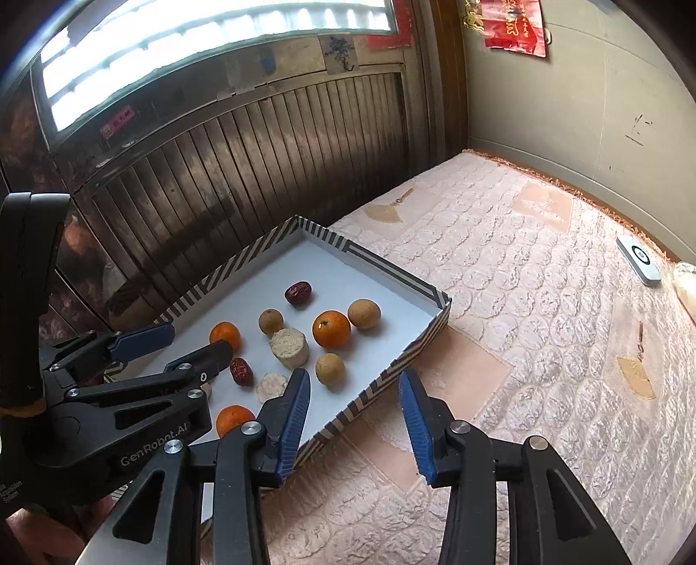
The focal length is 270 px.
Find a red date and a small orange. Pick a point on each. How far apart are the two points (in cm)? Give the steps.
Red date: at (240, 369), depth ≈ 21.9 cm
Small orange: at (332, 326), depth ≈ 21.5 cm
Gap across the image ≈ 9.2 cm
Depth gap = 21.9 − 21.5 = 0.4 cm
Total distance = √(gap across the image² + depth gap²) = √(9.2² + 0.4²) = 9.2 cm
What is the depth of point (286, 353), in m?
0.219
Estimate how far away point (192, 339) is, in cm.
27.1
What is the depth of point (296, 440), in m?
0.083
